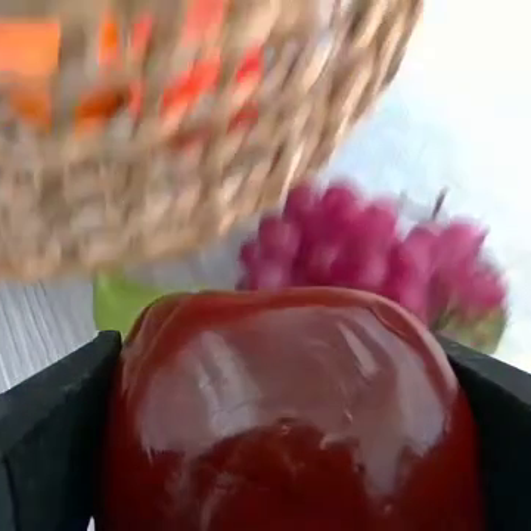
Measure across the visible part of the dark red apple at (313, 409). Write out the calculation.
Actual size ≈ 5.8 cm
Endpoints: (111, 409), (468, 409)
Size in pixels = 468 - 111 = 357 px
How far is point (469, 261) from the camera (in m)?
0.201
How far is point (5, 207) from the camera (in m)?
0.132
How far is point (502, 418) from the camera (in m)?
0.077
